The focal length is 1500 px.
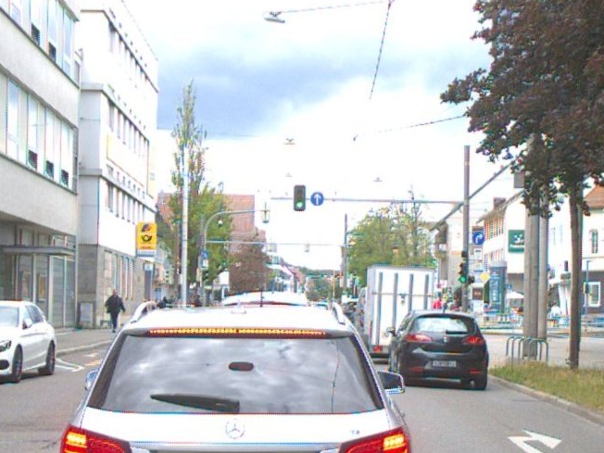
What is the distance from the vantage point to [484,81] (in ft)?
109

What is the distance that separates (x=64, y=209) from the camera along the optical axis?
55023 millimetres

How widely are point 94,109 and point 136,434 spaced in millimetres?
59549

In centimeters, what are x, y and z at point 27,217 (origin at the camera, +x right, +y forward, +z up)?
(-872, 4758, 26)

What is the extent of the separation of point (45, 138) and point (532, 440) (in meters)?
36.6

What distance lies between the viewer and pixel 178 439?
6.71 metres

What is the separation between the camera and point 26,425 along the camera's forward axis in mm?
18555

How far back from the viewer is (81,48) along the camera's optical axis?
6556 centimetres

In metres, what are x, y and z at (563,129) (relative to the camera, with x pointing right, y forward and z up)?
(4.28, 24.58, 1.50)

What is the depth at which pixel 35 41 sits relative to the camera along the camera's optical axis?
51.4 m

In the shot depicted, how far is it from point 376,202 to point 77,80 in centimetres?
1397

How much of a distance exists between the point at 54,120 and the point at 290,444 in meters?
48.3

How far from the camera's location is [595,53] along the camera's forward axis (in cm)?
2451

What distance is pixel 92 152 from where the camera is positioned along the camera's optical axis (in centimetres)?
6535

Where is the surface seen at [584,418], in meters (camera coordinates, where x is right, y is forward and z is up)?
(4.15, 21.89, -2.69)

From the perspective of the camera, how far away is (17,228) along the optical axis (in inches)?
2010
